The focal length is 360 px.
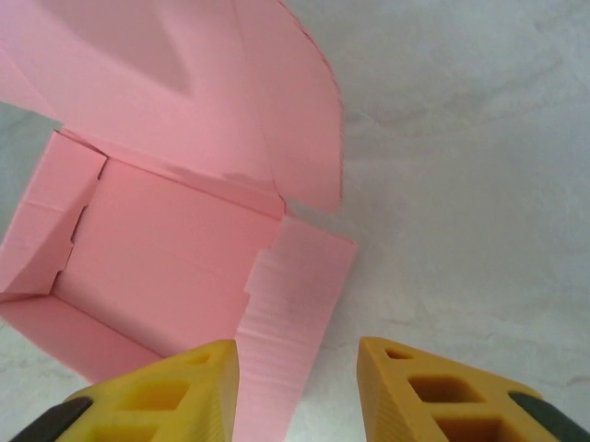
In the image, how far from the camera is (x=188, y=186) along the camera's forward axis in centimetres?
22.5

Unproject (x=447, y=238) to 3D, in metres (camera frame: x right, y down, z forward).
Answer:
(0.078, 0.008, 0.179)

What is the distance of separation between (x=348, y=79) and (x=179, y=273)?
151 mm

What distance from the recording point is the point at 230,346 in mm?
86

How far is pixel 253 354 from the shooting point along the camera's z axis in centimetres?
15.2

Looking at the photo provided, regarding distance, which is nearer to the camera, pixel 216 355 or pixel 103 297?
pixel 216 355

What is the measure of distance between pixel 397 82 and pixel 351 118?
0.032 m

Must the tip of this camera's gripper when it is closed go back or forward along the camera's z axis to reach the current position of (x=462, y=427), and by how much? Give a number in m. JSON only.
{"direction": "back", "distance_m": 0.034}

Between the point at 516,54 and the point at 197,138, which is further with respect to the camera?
the point at 516,54

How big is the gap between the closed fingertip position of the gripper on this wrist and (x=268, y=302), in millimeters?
62

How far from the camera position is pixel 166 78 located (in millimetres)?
129

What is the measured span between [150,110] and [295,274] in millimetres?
92

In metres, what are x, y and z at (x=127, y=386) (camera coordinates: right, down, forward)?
(-0.031, 0.031, 0.068)

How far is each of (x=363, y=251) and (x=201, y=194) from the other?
104 mm

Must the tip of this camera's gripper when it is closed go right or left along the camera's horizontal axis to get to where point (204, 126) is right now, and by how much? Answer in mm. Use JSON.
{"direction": "left", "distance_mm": 36}

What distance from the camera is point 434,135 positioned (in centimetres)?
18.9

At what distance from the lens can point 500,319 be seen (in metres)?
0.167

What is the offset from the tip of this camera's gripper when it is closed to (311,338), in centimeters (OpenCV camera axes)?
(0.7, 1.4, 5.9)

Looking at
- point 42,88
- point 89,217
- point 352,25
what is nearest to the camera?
point 42,88

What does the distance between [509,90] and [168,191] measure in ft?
0.657

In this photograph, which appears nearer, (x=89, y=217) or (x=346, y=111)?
(x=346, y=111)

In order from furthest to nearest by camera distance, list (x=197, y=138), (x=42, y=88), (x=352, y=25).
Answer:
1. (x=352, y=25)
2. (x=42, y=88)
3. (x=197, y=138)

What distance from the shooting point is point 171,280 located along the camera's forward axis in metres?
0.218

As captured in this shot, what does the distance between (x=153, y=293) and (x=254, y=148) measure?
128mm

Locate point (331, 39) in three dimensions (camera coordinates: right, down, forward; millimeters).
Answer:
(24, -109, 215)

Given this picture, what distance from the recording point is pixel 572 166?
169mm

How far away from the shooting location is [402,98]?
0.197 m
